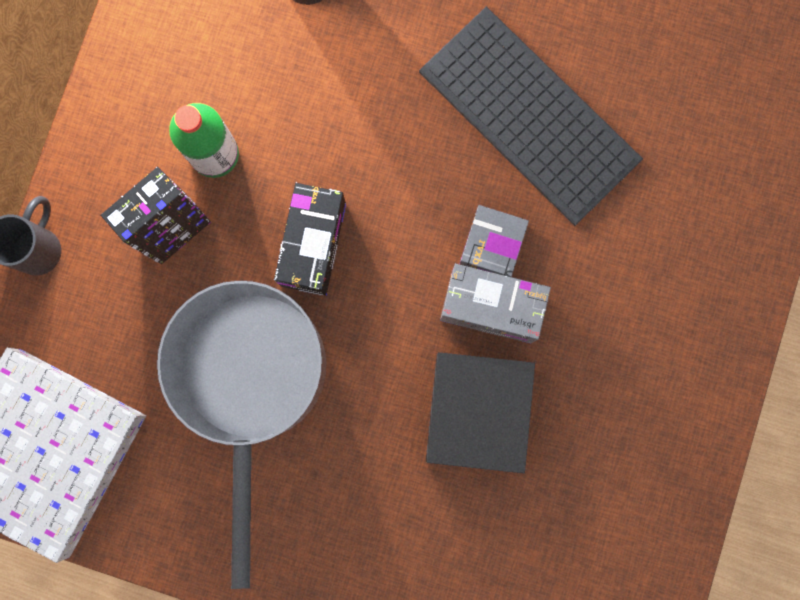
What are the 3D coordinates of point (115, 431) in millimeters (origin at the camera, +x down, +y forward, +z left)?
(168, 1235, 362)

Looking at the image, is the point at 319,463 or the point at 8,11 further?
the point at 8,11

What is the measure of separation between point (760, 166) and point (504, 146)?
13.83 inches

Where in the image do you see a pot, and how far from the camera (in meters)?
(241, 380), 1.288 meters

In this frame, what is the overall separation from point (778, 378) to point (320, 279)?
1.19m

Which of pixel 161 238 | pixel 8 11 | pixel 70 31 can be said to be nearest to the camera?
pixel 161 238

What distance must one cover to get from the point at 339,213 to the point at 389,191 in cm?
9.7

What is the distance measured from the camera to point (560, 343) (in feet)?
4.25

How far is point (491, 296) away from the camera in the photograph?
1.23m

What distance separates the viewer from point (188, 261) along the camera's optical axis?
1.31 metres

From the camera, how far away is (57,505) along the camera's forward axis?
1.23 meters

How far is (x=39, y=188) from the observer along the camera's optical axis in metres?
1.32

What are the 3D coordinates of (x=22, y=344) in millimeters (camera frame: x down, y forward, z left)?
(60, 1298, 506)

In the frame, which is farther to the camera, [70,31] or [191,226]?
[70,31]

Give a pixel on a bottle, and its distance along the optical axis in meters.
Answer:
(204,140), 1.192 meters

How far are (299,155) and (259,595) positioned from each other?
58.8cm

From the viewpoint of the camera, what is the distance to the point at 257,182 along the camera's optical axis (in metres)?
1.32

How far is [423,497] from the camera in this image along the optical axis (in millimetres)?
1275

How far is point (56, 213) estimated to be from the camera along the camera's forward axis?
1317 mm
